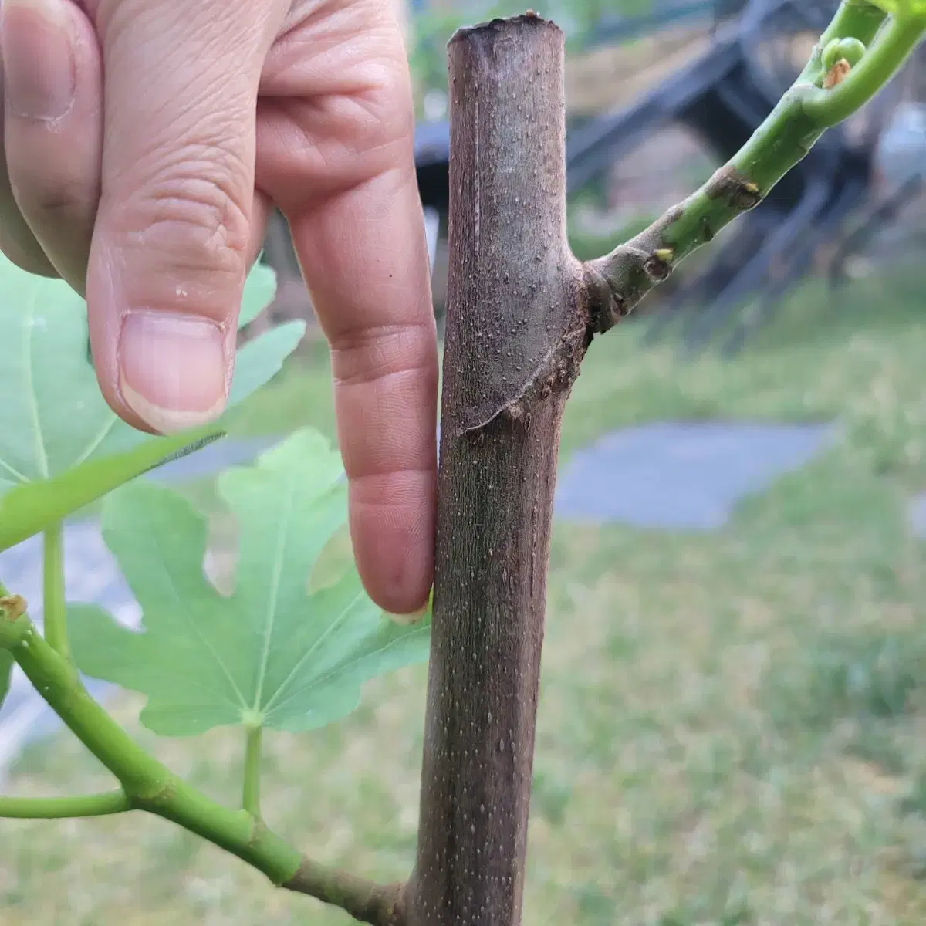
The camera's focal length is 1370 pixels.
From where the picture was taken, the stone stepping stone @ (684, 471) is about 6.0 feet away.
